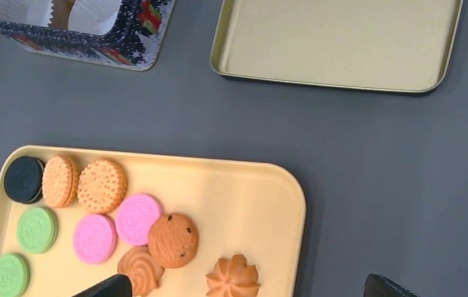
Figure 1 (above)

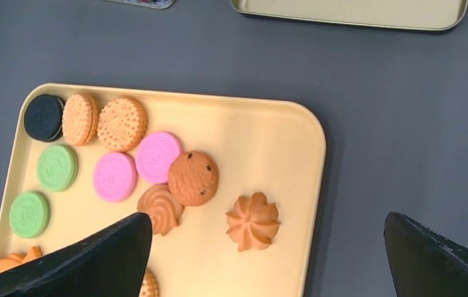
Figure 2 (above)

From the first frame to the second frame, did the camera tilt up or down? Down
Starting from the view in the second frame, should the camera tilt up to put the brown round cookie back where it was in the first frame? Yes
